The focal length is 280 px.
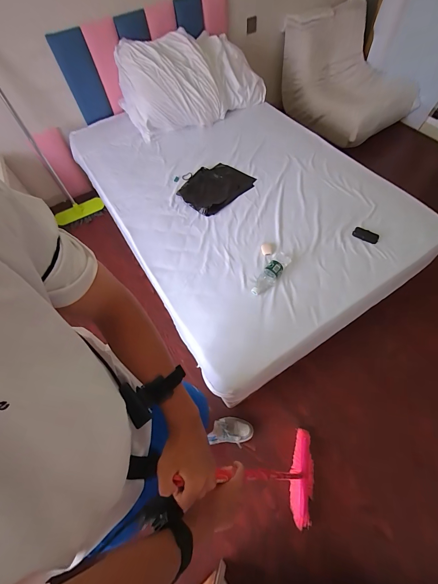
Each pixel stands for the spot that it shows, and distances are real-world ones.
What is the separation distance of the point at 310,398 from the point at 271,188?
109.7 cm

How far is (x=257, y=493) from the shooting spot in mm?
1198

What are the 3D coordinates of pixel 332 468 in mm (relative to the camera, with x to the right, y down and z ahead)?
(491, 762, 1181)

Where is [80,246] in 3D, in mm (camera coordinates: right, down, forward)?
(-172, -56, 349)

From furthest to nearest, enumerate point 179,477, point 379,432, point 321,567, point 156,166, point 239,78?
point 239,78 > point 156,166 > point 379,432 > point 321,567 > point 179,477

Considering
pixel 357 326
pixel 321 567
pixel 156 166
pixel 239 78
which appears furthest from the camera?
pixel 239 78

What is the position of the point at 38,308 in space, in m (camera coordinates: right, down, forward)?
(-0.162, 0.015, 0.256)

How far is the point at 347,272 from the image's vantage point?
3.867 feet

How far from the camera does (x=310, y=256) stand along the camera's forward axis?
1216mm

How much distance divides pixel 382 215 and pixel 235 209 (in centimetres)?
70.8

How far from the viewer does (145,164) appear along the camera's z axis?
177.8cm

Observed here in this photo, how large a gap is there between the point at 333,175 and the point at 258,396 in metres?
1.229

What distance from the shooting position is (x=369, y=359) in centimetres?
135.8

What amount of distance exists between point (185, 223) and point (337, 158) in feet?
3.088

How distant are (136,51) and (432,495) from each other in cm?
279.7

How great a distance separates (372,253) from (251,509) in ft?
3.986

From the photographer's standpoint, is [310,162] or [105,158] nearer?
[310,162]

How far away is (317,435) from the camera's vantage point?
1.245 m

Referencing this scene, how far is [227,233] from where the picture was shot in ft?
4.440

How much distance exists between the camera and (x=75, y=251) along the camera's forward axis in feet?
1.139

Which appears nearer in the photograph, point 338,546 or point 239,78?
point 338,546

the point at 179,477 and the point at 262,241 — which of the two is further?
the point at 262,241

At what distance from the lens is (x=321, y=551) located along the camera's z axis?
1.060m
